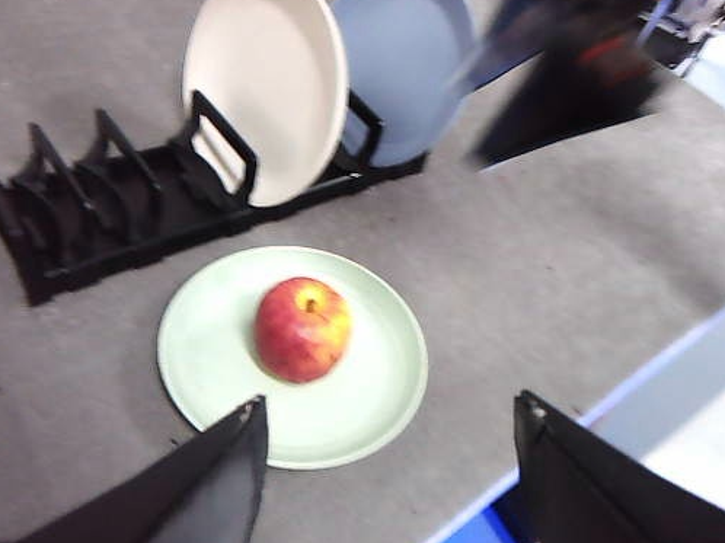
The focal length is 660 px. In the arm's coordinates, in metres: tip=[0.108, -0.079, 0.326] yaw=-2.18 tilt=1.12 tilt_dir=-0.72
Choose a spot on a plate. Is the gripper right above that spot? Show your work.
Plate: pixel (331, 419)
Spot straight below the gripper: below the image
Gap right in the image ≈ 0.028 m
Gap up in the image ≈ 0.188 m
Image right, in the arm's axes = (cos(yaw), sin(yaw)) = (cos(-2.18), sin(-2.18)) = (-0.572, -0.820)
Image up, in the arm's axes = (-sin(yaw), cos(yaw)) = (0.820, -0.572)
Move = gap right × image right + gap up × image up = 0.028 × (-0.572, -0.820) + 0.188 × (0.820, -0.572) = (0.138, -0.130) m
Goal = tip + move = (0.108, -0.079) + (0.138, -0.130) = (0.246, -0.209) m
Distance to move = √(0.138² + (-0.130)²) = 0.190 m
Lined up (within 0.02 m)? 0.190 ≥ 0.02, so no
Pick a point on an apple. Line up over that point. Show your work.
Apple: pixel (302, 318)
Spot straight below the gripper: below the image
Gap right in the image ≈ -0.006 m
Gap up in the image ≈ 0.227 m
Image right, in the arm's axes = (cos(yaw), sin(yaw)) = (cos(-2.18), sin(-2.18)) = (-0.572, -0.820)
Image up, in the arm's axes = (-sin(yaw), cos(yaw)) = (0.820, -0.572)
Move = gap right × image right + gap up × image up = -0.006 × (-0.572, -0.820) + 0.227 × (0.820, -0.572) = (0.190, -0.125) m
Goal = tip + move = (0.108, -0.079) + (0.190, -0.125) = (0.298, -0.204) m
Distance to move = √(0.190² + (-0.125)²) = 0.227 m
Lined up already (within 0.02 m)? 0.227 ≥ 0.02, so no
